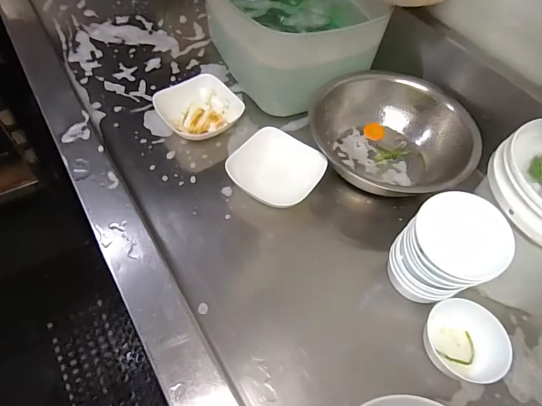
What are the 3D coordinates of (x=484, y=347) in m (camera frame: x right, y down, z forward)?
(0.291, 0.197, 0.504)

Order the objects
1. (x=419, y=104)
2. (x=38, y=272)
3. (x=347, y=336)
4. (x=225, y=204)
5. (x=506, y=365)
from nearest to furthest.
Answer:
(x=506, y=365) < (x=347, y=336) < (x=225, y=204) < (x=419, y=104) < (x=38, y=272)

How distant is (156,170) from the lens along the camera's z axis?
2.193 feet

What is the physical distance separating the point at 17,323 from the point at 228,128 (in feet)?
4.003

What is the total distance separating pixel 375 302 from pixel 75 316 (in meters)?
1.142

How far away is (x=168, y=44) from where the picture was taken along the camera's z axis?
2.878ft

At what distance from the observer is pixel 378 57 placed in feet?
2.511

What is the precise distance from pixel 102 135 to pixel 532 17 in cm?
76.0

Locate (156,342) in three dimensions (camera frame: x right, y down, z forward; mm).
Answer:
(-149, 183, 483)

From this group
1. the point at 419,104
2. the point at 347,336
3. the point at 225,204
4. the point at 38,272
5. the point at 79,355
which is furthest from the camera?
the point at 38,272

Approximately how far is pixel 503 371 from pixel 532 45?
1.670 feet

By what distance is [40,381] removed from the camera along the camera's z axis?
132.9 cm

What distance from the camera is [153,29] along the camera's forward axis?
91.2 cm

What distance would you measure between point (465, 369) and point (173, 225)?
0.477 metres

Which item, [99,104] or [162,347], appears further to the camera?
[99,104]

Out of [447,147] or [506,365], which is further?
[447,147]

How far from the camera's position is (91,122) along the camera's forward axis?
701mm

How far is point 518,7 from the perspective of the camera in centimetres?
59.5

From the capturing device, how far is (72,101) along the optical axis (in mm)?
728

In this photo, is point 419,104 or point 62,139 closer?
point 62,139

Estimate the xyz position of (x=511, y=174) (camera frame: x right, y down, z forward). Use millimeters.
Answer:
(302, -35, 464)

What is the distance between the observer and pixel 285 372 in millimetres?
498

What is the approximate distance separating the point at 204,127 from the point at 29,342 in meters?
1.180
